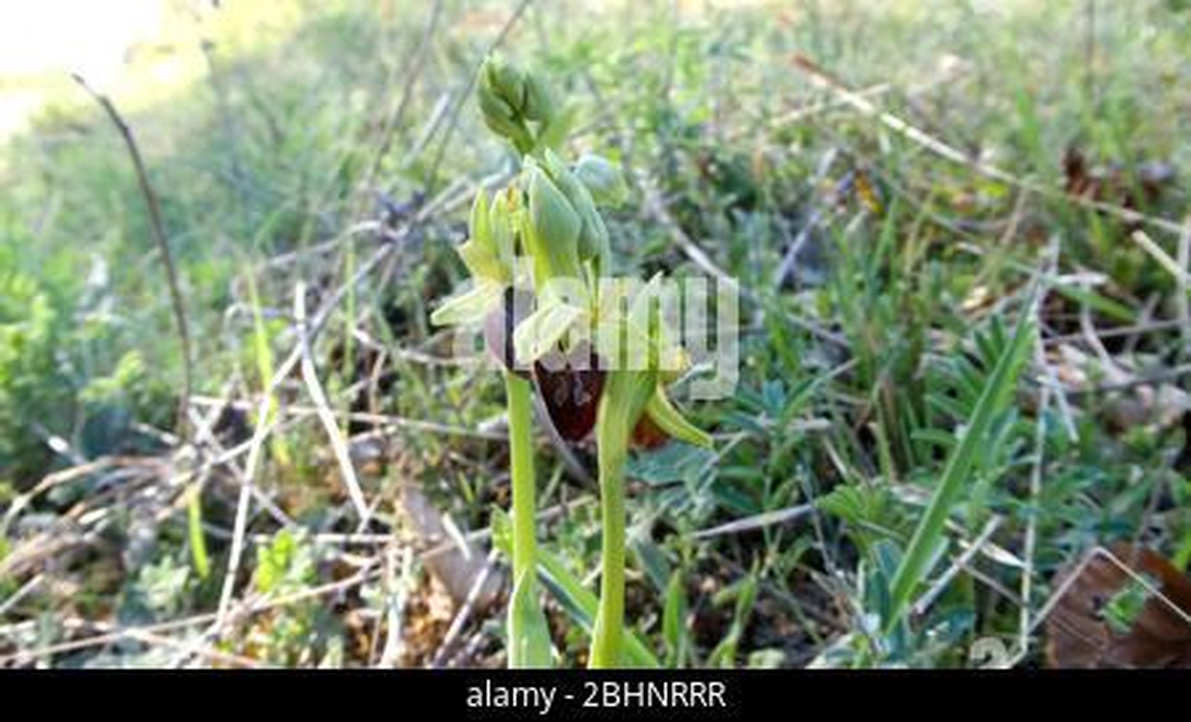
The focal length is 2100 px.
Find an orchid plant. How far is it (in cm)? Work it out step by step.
Location: (565, 339)
Endpoints: (533, 75), (602, 667)
Size in pixels = sqrt((602 - 533)**2 + (667 - 75)**2) = 596 px
True size ~ 8.6 cm
Depth = focal length * true size / size in pixels = 2100 * 8.6 / 596 = 30.3 cm
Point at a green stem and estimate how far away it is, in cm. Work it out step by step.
Location: (612, 551)
Endpoints: (607, 667), (615, 424)
Size in pixels = sqrt((615 - 607)**2 + (667 - 424)**2) = 243 px
True size ~ 3.6 cm
Depth = focal length * true size / size in pixels = 2100 * 3.6 / 243 = 31.1 cm
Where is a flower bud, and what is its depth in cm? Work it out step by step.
Location: (551, 228)
Endpoints: (538, 167), (567, 276)
Size in pixels = sqrt((567 - 538)**2 + (276 - 167)**2) = 113 px
True size ~ 1.6 cm
Depth = focal length * true size / size in pixels = 2100 * 1.6 / 113 = 29.7 cm
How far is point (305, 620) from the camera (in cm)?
45.1
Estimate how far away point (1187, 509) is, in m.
0.413
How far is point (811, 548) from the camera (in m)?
0.434
